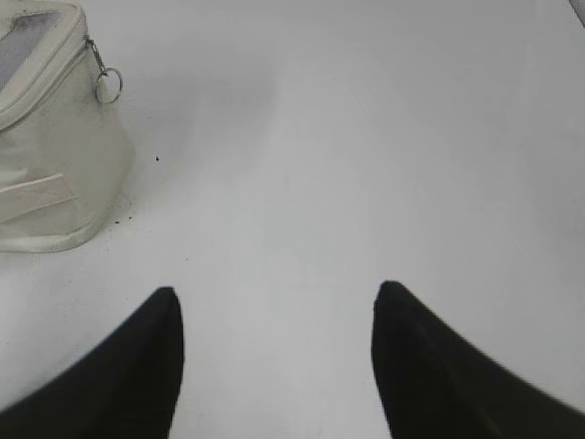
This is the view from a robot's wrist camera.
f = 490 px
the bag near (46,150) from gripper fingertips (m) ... 0.25
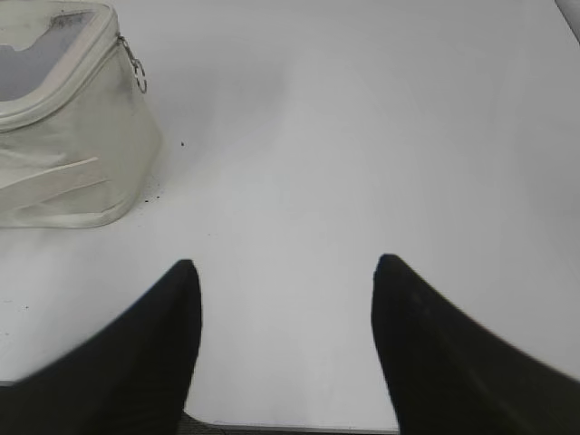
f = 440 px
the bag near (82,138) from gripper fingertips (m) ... 0.25
